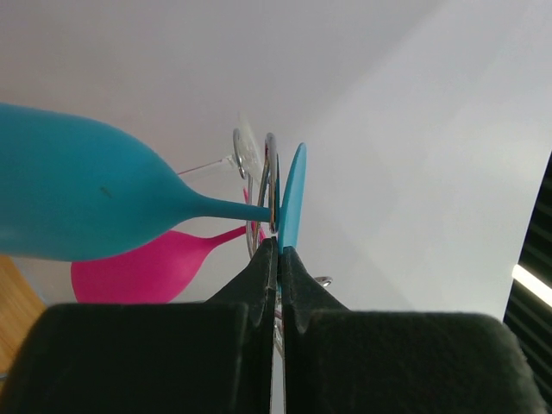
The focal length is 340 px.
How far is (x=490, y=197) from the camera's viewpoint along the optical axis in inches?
25.23

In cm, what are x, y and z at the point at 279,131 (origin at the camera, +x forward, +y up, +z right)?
(48.3, 11.2, -0.3)

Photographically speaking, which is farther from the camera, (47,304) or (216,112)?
(47,304)

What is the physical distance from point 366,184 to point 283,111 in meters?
0.19

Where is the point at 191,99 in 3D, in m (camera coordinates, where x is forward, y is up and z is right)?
(0.434, 0.143, -0.117)

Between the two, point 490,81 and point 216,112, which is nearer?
point 216,112

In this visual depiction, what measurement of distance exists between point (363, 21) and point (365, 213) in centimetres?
29.9

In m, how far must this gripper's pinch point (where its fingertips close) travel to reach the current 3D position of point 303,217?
0.41

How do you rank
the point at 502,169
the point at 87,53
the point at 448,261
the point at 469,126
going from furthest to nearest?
the point at 448,261 → the point at 502,169 → the point at 469,126 → the point at 87,53

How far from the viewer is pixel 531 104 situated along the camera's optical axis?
1.822 feet

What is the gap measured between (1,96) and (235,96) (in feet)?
0.88

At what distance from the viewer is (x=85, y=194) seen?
5.45 inches

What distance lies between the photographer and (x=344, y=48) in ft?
1.46

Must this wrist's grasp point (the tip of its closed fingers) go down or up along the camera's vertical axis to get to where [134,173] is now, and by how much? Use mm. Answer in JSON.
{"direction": "up", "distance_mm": 34}

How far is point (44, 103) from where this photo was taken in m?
0.39

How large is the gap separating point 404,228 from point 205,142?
39.4cm

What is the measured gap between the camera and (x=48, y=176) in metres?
0.13

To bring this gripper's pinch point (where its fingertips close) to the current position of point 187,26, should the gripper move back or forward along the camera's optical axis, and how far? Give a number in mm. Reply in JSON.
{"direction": "forward", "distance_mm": 244}

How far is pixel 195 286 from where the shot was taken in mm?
584

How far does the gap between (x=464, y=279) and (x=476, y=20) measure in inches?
20.78

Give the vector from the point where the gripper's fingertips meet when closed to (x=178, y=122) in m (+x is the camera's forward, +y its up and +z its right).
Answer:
(0.295, 0.134, -0.136)

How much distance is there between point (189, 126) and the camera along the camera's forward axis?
45.1 centimetres

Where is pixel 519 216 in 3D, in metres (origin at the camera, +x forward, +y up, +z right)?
(0.688, -0.012, 0.493)

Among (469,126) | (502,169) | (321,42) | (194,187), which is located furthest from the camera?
(502,169)

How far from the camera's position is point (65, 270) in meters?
0.50

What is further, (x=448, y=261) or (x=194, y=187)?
(x=448, y=261)

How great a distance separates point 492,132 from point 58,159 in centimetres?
63.0
